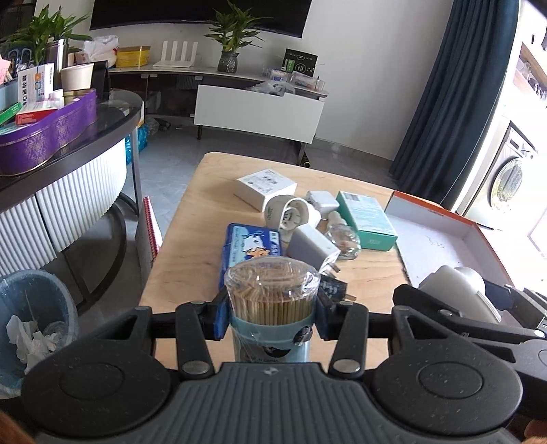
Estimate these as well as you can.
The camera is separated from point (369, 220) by 13.1 in.
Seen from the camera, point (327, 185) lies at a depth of 17.9 in.
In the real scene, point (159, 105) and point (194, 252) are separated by 53.5 in, point to point.
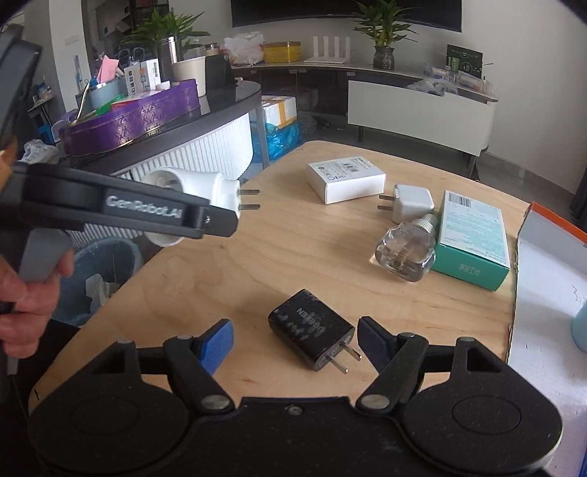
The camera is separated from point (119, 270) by 18.9 in.
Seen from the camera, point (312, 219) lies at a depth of 10.4 in.
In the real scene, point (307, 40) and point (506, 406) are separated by 67.7 in, point to point.
